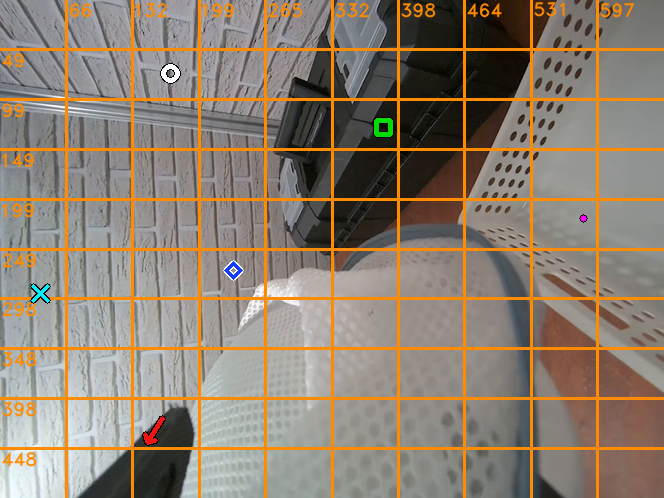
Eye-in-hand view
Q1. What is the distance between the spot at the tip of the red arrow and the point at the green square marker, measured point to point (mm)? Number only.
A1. 358

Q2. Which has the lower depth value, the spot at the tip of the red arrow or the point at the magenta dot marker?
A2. spot at the tip of the red arrow

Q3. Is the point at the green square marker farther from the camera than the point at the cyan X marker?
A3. no

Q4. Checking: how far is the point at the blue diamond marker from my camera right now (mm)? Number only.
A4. 791

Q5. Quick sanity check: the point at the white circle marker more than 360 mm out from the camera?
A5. yes

